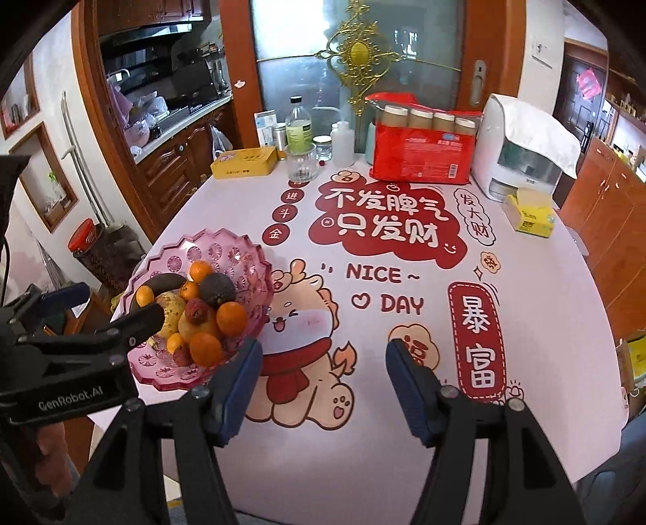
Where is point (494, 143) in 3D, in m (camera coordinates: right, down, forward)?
(0.425, -0.334, 0.438)

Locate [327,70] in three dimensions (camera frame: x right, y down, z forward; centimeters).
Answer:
(1.1, -60.5, 53.0)

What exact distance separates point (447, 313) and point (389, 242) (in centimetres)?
17.4

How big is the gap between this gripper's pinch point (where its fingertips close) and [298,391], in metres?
0.205

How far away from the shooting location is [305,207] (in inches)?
20.74

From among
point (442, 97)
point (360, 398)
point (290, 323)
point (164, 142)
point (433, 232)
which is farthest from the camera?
point (164, 142)

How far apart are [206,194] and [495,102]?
2.644 ft

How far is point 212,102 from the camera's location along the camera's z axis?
1544mm

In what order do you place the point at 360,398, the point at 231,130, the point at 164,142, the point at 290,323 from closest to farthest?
the point at 360,398 < the point at 290,323 < the point at 164,142 < the point at 231,130

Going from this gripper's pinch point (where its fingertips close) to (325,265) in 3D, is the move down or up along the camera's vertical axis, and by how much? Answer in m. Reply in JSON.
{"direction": "up", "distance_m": 0.058}

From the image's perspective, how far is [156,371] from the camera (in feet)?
0.858

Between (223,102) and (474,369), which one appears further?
(223,102)

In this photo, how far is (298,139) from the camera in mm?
601

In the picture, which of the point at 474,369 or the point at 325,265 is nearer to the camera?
the point at 474,369

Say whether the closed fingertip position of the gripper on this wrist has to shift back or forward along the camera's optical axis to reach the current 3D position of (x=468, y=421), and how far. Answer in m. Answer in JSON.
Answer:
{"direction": "back", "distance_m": 0.069}

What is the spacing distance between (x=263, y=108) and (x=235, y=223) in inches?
17.46

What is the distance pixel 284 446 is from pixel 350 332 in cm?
18.3

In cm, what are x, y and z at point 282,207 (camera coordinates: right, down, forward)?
(-9.4, -15.8, 53.2)

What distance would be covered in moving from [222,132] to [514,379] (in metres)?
2.298

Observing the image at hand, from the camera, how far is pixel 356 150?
0.708m

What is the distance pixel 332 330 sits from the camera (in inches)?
13.80

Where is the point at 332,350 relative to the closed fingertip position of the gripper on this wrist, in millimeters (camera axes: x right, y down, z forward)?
(10, 63, 203)

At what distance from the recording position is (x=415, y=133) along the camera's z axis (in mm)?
474

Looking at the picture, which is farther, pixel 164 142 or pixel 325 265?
pixel 164 142

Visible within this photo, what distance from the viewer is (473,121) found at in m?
0.461

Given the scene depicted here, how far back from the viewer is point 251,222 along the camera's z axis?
0.507 meters

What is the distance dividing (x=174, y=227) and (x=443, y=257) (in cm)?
60.9
